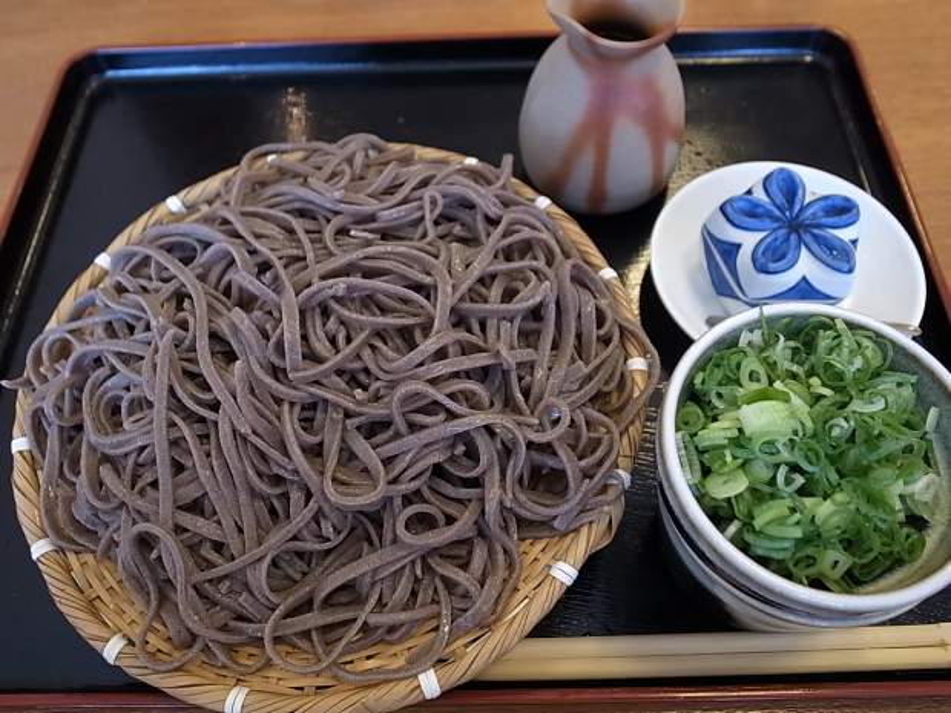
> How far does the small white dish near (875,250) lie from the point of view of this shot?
14.7 in
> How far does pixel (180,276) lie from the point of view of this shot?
13.0 in
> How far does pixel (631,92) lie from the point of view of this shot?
14.2 in
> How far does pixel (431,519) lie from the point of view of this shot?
12.3 in
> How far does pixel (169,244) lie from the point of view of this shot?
13.8 in
